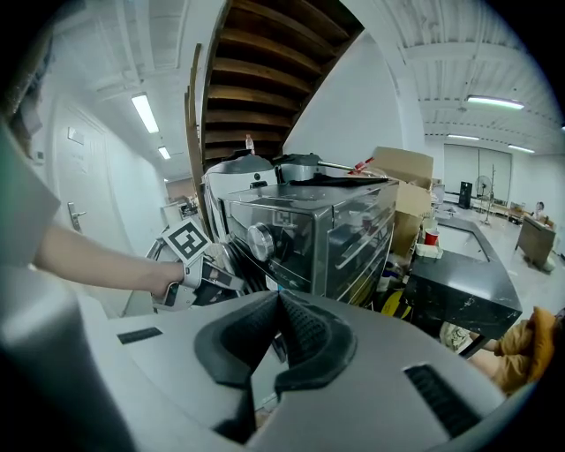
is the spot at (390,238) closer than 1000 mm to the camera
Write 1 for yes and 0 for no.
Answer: 1
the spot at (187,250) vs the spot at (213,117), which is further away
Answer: the spot at (213,117)
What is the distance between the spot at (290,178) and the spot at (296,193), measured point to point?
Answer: 1145 mm
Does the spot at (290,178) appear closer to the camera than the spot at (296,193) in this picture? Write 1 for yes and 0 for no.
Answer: 0
